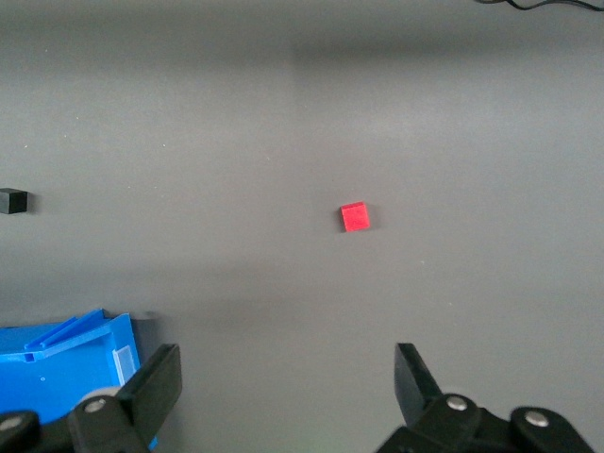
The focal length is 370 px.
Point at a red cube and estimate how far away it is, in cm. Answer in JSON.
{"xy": [355, 214], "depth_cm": 56.1}
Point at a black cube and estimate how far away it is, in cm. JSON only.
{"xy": [13, 200], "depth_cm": 59.1}
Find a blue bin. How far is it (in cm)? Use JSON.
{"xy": [53, 363], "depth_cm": 64.9}
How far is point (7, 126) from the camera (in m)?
0.590
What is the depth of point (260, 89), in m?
0.555
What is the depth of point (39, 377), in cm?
65.5
